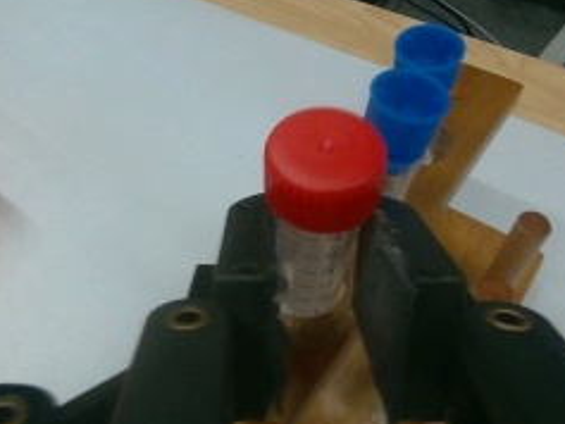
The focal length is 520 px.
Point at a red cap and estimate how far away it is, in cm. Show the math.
Position in the image: (325, 151)
Edges: (325, 108), (325, 232)
Size in the image = 232 - 108 = 124 px
True size ≈ 1.9 cm
Distance = focal length × true size / size in the image = 520 × 1.9 / 124 = 8.0 cm
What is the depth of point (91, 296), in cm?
22.2
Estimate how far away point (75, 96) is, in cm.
31.4
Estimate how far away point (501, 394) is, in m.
0.06
